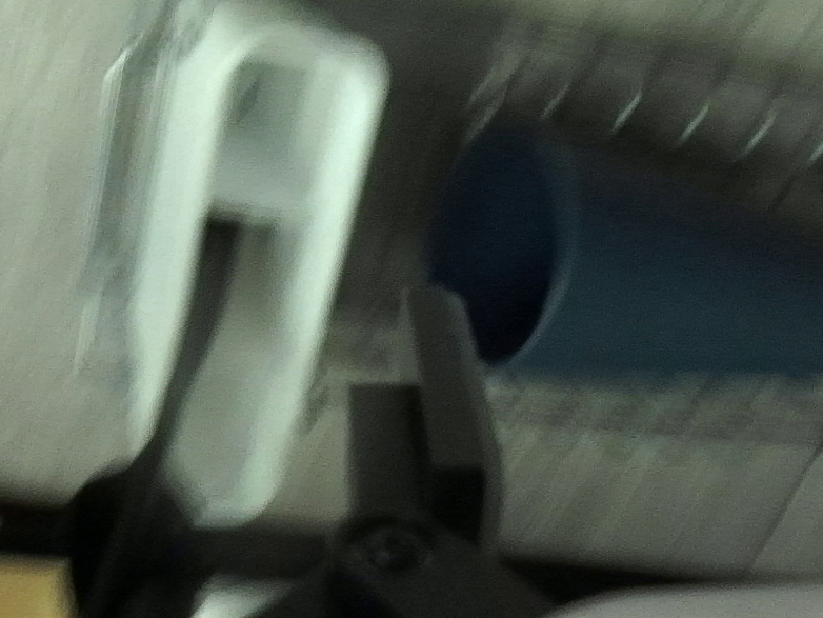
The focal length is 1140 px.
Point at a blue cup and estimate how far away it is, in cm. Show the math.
Location: (629, 278)
Edges: (615, 378), (685, 185)
Size in the image = √((685 - 615)² + (378 - 185)²) = 205 px
Physical size ≈ 6.8 cm
Depth = focal length × physical size / size in the image = 1140 × 6.8 / 205 = 37.8 cm
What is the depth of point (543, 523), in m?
0.530
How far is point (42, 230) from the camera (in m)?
0.407
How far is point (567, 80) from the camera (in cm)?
42.1
